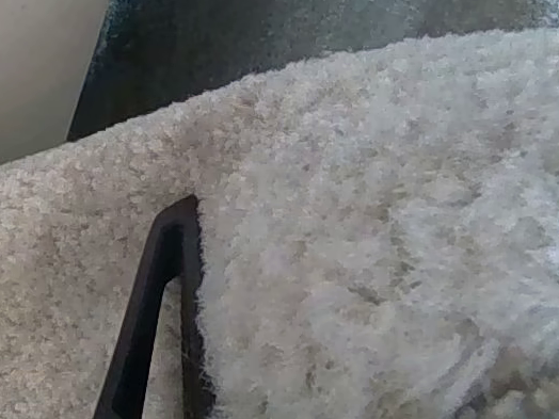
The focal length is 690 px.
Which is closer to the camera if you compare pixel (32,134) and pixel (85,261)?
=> Pixel (85,261)
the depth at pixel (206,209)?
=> Approx. 5.1 inches
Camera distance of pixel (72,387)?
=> Approx. 5.8 inches
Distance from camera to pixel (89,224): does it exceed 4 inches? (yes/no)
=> Yes
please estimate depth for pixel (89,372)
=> Approx. 5.7 inches
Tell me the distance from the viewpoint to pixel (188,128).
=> Approx. 5.5 inches
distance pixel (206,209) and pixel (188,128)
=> Approx. 0.8 inches
